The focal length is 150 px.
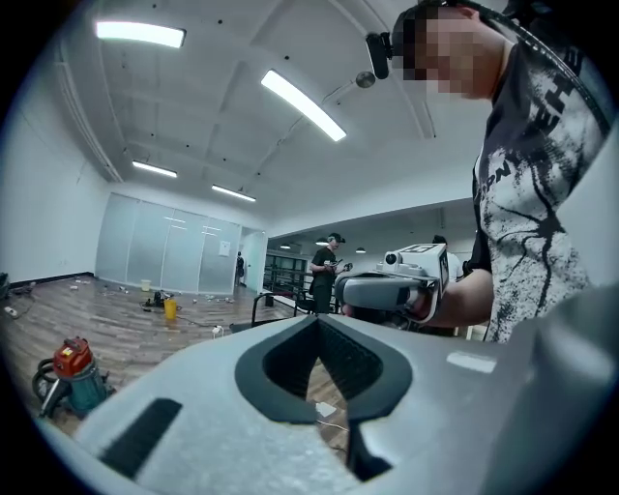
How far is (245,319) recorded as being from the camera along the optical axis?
251.3cm

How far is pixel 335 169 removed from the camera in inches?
128.30

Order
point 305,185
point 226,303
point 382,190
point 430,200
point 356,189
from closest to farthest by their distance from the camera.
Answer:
point 430,200
point 382,190
point 356,189
point 226,303
point 305,185

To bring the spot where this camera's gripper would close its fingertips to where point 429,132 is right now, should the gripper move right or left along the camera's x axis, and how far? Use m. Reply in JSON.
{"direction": "right", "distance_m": 1.858}

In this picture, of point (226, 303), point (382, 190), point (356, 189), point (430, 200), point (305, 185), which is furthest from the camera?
point (305, 185)

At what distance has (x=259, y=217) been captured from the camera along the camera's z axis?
520.0 cm

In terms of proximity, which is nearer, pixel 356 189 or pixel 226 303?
pixel 356 189

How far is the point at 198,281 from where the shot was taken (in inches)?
144.12

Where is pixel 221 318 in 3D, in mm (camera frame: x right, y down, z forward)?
(-1756, 1386, 2303)

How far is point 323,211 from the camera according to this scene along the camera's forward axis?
3402 mm

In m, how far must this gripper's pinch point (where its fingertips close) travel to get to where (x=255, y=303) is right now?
1.419

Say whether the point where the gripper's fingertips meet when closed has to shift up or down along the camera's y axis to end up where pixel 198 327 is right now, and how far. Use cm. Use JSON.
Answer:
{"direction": "down", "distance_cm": 123.4}

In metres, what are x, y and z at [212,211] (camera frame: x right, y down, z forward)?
(-3.311, -1.098, 4.064)

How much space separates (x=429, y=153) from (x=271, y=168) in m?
3.674

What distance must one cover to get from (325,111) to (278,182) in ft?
10.657

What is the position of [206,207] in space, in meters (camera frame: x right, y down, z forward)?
(-3.458, -1.209, 3.936)

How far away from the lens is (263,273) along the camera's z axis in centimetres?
519.4

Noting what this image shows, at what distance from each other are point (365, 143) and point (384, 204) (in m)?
1.456

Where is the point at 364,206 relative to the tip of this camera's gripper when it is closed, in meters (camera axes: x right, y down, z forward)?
(0.908, -0.783, 2.497)

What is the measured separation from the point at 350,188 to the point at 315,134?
4.371ft

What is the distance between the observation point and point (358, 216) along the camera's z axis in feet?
8.752

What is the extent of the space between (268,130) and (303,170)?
4.604 feet

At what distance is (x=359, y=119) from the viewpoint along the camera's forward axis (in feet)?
6.828

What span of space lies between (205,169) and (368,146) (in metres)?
4.455

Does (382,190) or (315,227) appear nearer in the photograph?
(382,190)

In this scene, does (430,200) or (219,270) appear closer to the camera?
(430,200)

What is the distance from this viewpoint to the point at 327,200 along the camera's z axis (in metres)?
3.356
